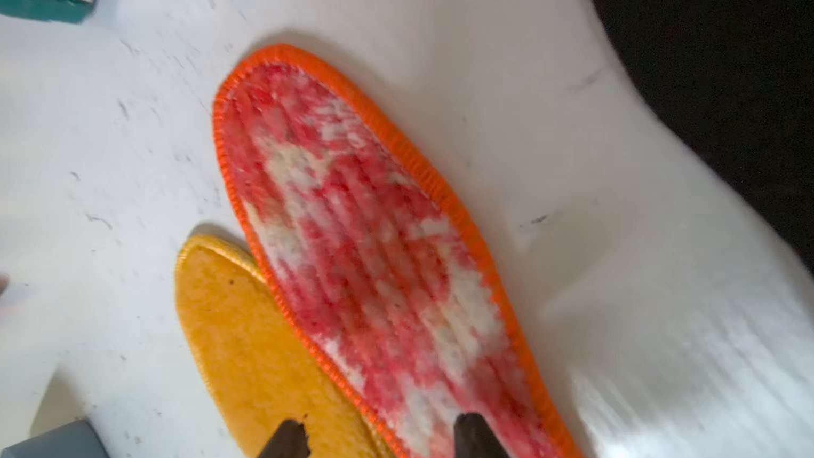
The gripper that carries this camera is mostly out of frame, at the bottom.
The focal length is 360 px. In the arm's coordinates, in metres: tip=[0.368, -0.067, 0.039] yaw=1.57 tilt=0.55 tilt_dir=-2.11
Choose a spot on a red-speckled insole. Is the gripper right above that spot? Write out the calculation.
Red-speckled insole: pixel (382, 291)
Spot straight below the gripper: (409, 393)
Error right in the image ≈ -0.009 m
Error up in the image ≈ 0.031 m
Image right, in the arm's axes = (cos(yaw), sin(yaw)) = (cos(1.57), sin(1.57)) = (0.001, 1.000)
Image up, in the arm's axes = (-sin(yaw), cos(yaw)) = (-1.000, 0.001)
Move = error right × image right + error up × image up = -0.009 × (0.001, 1.000) + 0.031 × (-1.000, 0.001) = (-0.031, -0.009) m
Target = tip + move = (0.368, -0.067) + (-0.031, -0.009) = (0.337, -0.076) m
Length of the move = √((-0.031)² + (-0.009)²) = 0.032 m
Lined up (within 0.02 m)? 0.032 ≥ 0.02, so no
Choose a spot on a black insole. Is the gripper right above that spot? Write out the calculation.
Black insole: pixel (737, 13)
Spot straight below the gripper: (409, 393)
Error right in the image ≈ 0.064 m
Error up in the image ≈ 0.094 m
Image right, in the arm's axes = (cos(yaw), sin(yaw)) = (cos(1.57), sin(1.57)) = (0.001, 1.000)
Image up, in the arm's axes = (-sin(yaw), cos(yaw)) = (-1.000, 0.001)
Move = error right × image right + error up × image up = 0.064 × (0.001, 1.000) + 0.094 × (-1.000, 0.001) = (-0.094, 0.064) m
Target = tip + move = (0.368, -0.067) + (-0.094, 0.064) = (0.274, -0.003) m
Length of the move = √((-0.094)² + 0.064²) = 0.114 m
Lined up (within 0.02 m)? 0.114 ≥ 0.02, so no
